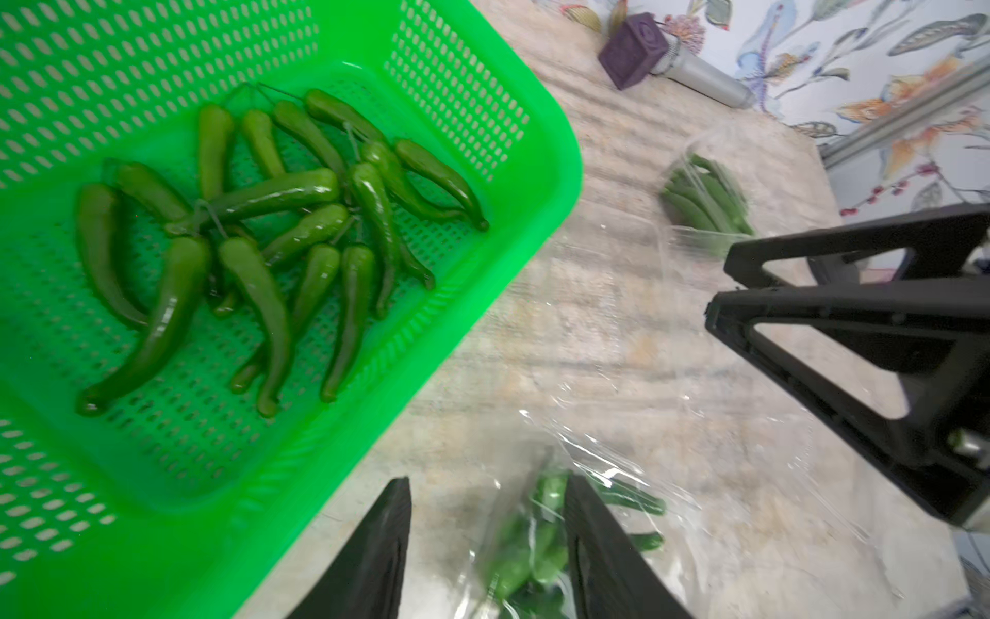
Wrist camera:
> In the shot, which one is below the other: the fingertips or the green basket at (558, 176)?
In the shot, the fingertips are below the green basket at (558, 176).
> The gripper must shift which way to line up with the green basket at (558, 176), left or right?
That's right.
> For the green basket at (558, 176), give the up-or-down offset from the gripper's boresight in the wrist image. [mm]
That's 50 millimetres up, gripper frame.
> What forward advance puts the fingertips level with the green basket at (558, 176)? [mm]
Around 205 millimetres to go.
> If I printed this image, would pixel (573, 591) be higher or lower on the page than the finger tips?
Pixel (573, 591) is lower in the image.
